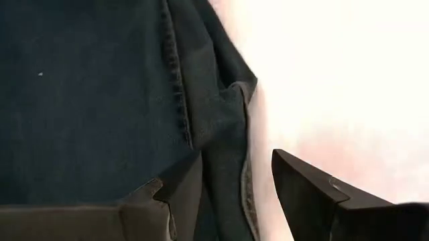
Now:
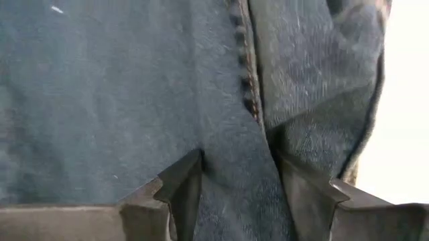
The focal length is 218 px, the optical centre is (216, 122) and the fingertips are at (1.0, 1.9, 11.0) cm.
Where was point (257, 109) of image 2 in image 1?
[188, 138]
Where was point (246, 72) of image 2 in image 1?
[181, 116]
